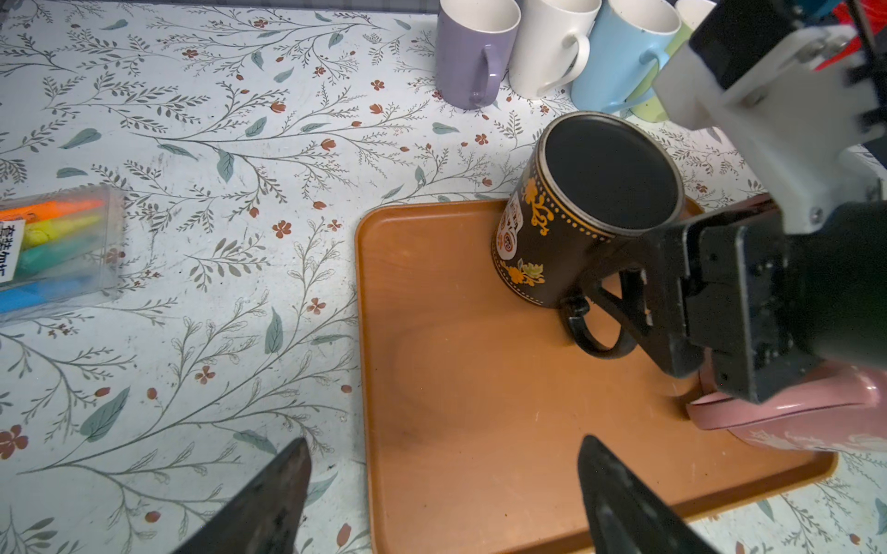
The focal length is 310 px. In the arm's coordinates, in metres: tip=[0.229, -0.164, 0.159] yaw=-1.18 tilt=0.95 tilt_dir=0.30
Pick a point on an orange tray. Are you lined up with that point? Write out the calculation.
Orange tray: pixel (433, 384)
Spot straight below the gripper: (415, 455)
Error right in the image ≈ 0.012 m
Error up in the image ≈ 0.046 m
Image right, in the arm's axes = (cos(yaw), sin(yaw)) = (cos(-1.18), sin(-1.18)) = (0.381, -0.925)
Image up, in the arm's axes = (-sin(yaw), cos(yaw)) = (0.925, 0.381)
Move = error right × image right + error up × image up = 0.012 × (0.381, -0.925) + 0.046 × (0.925, 0.381) = (0.047, 0.006) m
Target = tip + move = (0.229, -0.164) + (0.047, 0.006) = (0.276, -0.158) m
Length of the move = √(0.047² + 0.006²) = 0.047 m
Lined up (within 0.02 m)? 0.047 ≥ 0.02, so no
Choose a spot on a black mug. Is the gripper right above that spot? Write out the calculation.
Black mug: pixel (567, 229)
Spot straight below the gripper: (415, 455)
Error right in the image ≈ 0.089 m
Error up in the image ≈ 0.120 m
Image right, in the arm's axes = (cos(yaw), sin(yaw)) = (cos(-1.18), sin(-1.18)) = (0.381, -0.925)
Image up, in the arm's axes = (-sin(yaw), cos(yaw)) = (0.925, 0.381)
Move = error right × image right + error up × image up = 0.089 × (0.381, -0.925) + 0.120 × (0.925, 0.381) = (0.145, -0.037) m
Target = tip + move = (0.229, -0.164) + (0.145, -0.037) = (0.374, -0.201) m
Length of the move = √(0.145² + (-0.037)²) = 0.150 m
Lined up (within 0.02 m)? 0.150 ≥ 0.02, so no
